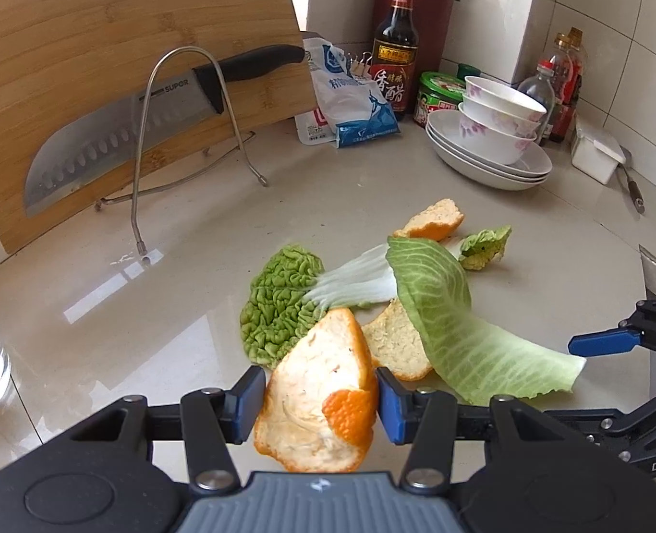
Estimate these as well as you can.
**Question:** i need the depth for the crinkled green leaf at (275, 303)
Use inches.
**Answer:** 9.2 in

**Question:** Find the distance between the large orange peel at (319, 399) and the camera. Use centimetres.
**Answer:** 12.1 cm

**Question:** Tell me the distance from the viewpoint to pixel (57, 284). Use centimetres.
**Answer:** 23.5 cm

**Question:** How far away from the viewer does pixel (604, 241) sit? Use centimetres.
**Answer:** 37.7 cm

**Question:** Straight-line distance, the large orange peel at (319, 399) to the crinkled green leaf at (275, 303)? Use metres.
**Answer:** 0.121 m

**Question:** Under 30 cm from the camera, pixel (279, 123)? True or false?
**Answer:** false

